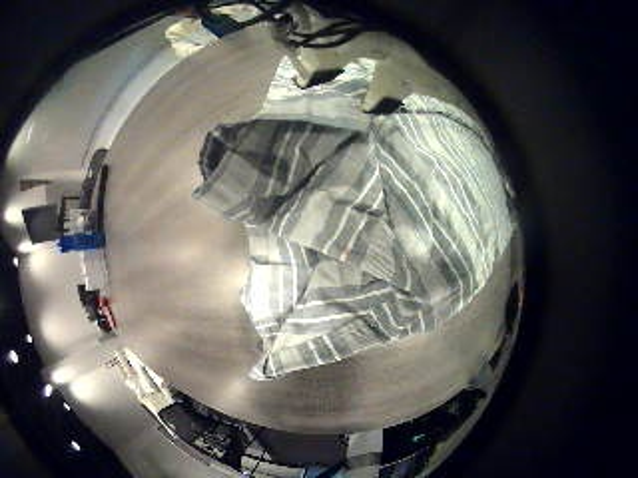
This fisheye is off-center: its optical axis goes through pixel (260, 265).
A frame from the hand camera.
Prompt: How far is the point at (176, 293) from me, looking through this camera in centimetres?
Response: Approximately 24.7 cm.

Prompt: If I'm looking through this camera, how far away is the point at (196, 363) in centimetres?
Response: 26.9 cm or so.

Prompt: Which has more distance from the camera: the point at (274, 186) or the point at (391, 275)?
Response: The point at (274, 186) is farther.

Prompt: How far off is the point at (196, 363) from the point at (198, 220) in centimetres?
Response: Around 28.9 cm, point to point.

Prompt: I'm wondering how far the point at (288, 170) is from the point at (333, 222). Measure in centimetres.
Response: Roughly 5.5 cm.

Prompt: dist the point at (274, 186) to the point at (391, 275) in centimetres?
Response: Estimated: 10.3 cm.

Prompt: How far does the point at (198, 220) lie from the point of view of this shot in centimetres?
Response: Looks like 19.9 cm.

